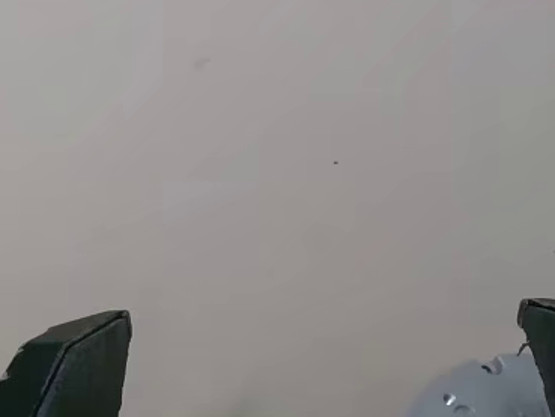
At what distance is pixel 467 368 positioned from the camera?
5.69 inches

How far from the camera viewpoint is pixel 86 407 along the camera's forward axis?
7.6 cm

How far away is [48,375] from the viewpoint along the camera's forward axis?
0.227ft

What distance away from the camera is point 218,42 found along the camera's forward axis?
27.9cm

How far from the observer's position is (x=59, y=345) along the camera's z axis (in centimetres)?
7.6

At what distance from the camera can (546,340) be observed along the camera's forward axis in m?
0.094
